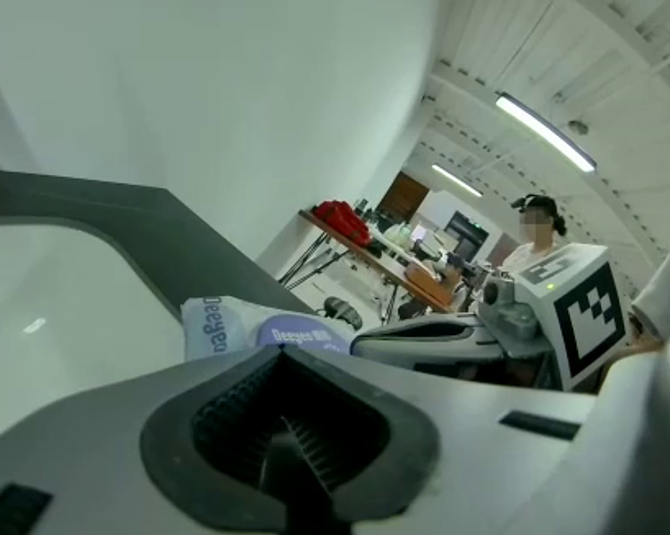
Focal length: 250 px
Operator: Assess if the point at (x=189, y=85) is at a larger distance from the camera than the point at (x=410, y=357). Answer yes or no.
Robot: yes
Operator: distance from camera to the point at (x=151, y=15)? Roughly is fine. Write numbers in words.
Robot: fifteen centimetres
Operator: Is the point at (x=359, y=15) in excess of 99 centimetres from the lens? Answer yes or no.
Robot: no
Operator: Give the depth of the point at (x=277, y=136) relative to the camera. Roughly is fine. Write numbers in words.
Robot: sixty-three centimetres
